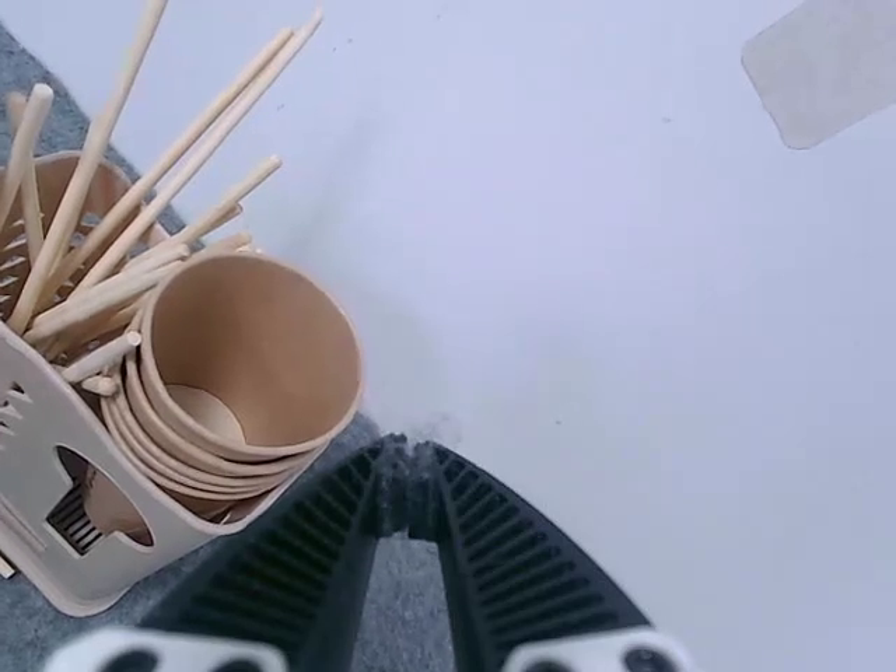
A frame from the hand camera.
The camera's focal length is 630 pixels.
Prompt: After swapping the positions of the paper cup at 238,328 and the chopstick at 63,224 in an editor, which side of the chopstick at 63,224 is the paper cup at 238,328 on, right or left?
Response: left

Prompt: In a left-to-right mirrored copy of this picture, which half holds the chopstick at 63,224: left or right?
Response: right

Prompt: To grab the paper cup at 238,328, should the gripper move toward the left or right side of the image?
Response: left

